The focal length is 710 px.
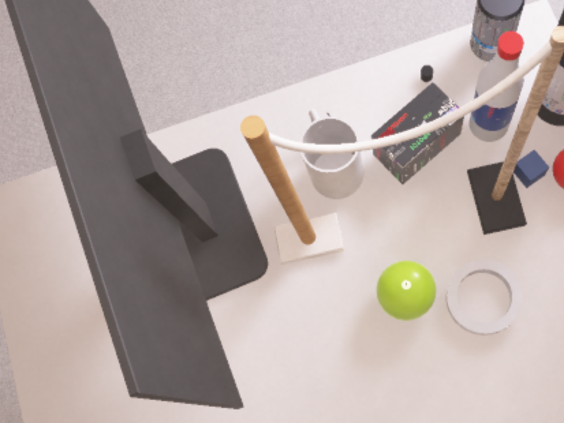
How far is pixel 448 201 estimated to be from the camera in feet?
3.356

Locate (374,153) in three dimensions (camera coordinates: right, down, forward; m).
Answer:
(0.138, -0.086, 1.048)

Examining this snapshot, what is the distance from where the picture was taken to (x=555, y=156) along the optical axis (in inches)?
40.00

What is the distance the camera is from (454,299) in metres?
0.955

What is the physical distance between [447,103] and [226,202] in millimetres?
354

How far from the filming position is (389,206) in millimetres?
1036

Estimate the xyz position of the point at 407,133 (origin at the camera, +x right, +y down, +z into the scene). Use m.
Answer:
(0.131, -0.082, 0.735)

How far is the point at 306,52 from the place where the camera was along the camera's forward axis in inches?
71.50

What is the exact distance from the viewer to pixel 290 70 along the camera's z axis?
180.9 centimetres

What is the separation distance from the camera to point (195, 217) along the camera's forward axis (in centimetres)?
96.2

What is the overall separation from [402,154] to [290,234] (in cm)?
19.9

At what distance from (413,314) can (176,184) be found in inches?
13.74

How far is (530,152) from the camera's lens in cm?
98.9

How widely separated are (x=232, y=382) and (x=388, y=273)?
0.823 feet
